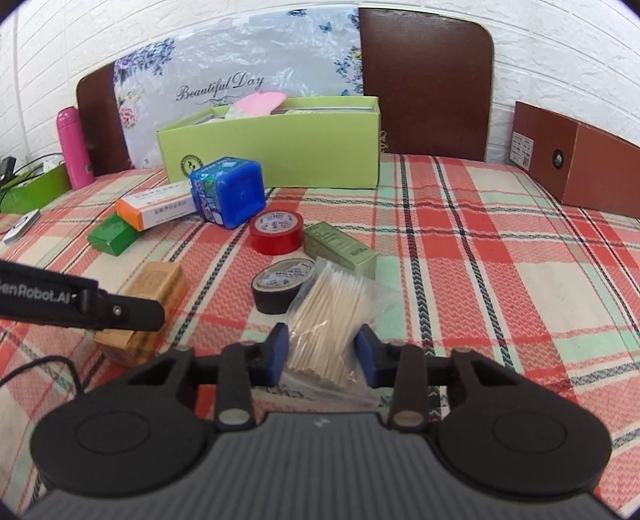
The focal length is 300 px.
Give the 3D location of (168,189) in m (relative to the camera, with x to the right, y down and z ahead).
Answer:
(-0.173, -0.080, 0.300)

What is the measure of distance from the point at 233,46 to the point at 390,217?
381mm

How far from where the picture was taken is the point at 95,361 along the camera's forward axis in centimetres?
15.0

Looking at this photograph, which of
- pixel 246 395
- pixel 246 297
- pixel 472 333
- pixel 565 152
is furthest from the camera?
pixel 565 152

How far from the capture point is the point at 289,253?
24.3 cm

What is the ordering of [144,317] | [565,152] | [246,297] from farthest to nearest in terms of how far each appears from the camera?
[565,152]
[246,297]
[144,317]

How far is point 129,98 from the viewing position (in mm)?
434

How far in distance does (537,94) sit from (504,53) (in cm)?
9.4

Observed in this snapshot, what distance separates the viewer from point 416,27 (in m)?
0.33

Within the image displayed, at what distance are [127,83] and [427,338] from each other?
2.119 ft

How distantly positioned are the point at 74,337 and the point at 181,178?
25.2cm

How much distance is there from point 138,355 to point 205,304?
0.06 m

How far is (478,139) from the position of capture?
0.41 metres

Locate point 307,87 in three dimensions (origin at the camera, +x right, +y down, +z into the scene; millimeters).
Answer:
(-22, -268, 407)

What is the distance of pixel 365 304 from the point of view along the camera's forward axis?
145 millimetres

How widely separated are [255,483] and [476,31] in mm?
530

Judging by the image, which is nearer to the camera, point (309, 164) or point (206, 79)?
point (309, 164)

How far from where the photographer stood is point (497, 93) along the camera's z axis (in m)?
0.37

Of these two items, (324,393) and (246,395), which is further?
(324,393)

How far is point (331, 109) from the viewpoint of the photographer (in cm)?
41.1

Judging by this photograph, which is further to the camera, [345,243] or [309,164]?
[309,164]

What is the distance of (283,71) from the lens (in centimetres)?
39.5

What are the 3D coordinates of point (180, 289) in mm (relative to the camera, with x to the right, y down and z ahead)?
(-101, 21, 197)
